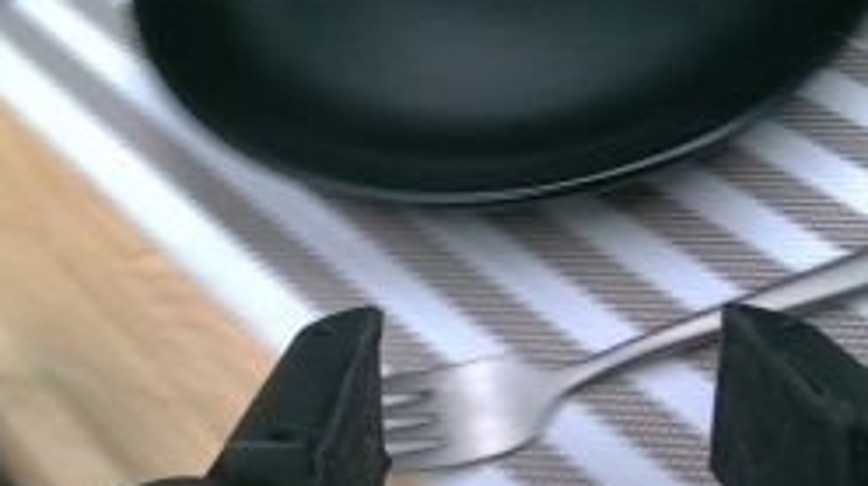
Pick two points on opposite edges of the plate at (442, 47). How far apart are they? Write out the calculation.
Actual size ~ 17.2 cm
Edges: (145, 47), (834, 47)
Size in the image = 834 - 145 = 689 px
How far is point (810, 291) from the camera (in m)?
0.176
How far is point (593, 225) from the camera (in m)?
0.191
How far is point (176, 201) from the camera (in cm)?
21.3
